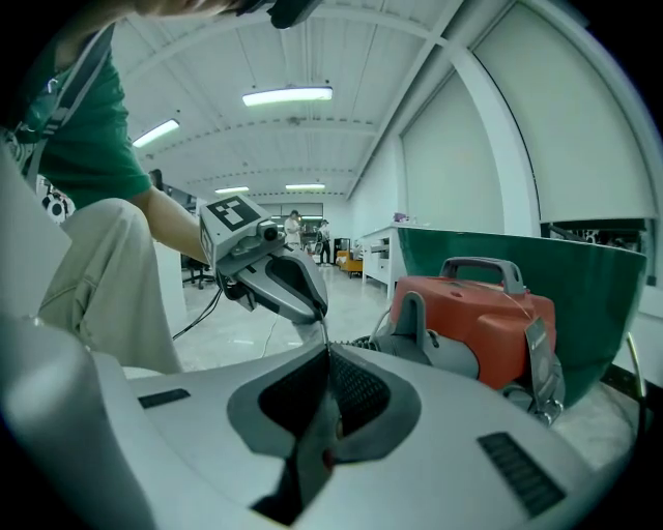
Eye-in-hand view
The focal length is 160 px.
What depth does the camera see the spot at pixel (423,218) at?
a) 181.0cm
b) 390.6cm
a)

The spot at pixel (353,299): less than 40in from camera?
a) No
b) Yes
a)

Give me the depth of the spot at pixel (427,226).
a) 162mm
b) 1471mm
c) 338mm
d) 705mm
b)

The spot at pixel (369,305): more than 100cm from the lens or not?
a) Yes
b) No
a)

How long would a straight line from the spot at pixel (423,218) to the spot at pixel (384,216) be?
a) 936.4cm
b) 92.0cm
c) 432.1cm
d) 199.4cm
b)

